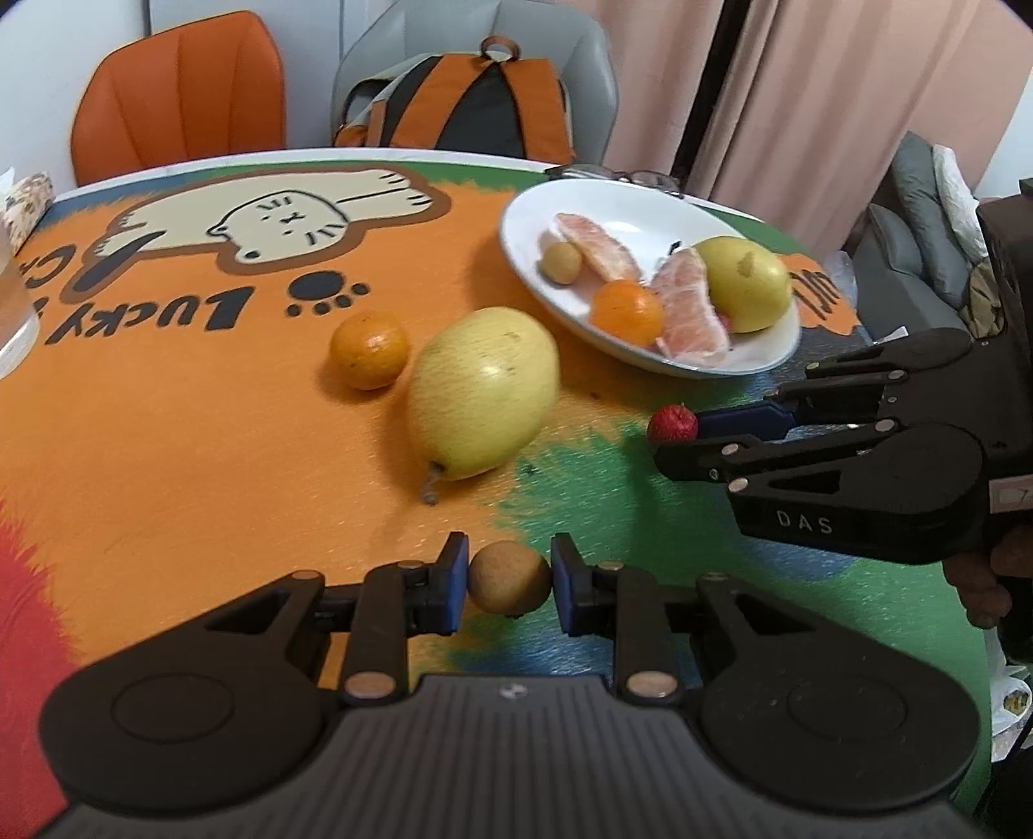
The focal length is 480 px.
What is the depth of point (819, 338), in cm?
33.1
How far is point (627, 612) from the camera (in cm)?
8.7
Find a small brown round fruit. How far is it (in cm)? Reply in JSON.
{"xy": [510, 580], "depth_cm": 13.8}
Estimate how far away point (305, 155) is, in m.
0.40
